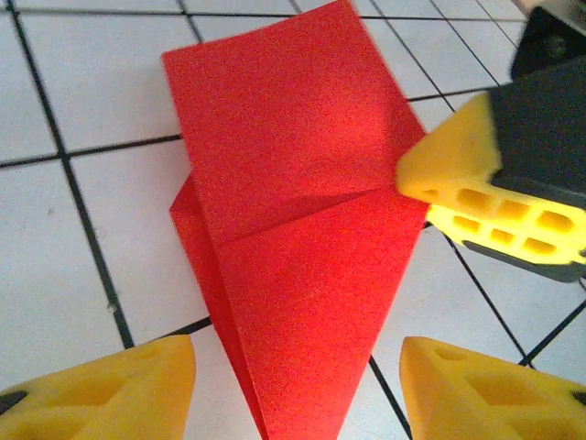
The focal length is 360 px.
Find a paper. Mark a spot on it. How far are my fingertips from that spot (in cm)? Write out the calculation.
Where the fingertips would meet: pixel (296, 354), depth ≈ 9.4 cm
Paper: pixel (293, 230), depth ≈ 13.4 cm
Forward = object depth − fingertip depth = 13.4 − 9.4 = 4.0 cm
Right of the fingertips ≈ -0.1 cm
Down from the fingertips ≈ -3.1 cm
Total distance = √(forward² + right² + down²) = √(4.0² + (-0.1)² + (-3.1)²) = 5.1 cm
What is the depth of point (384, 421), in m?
0.170
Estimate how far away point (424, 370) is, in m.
0.079
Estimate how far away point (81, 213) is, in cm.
16.3
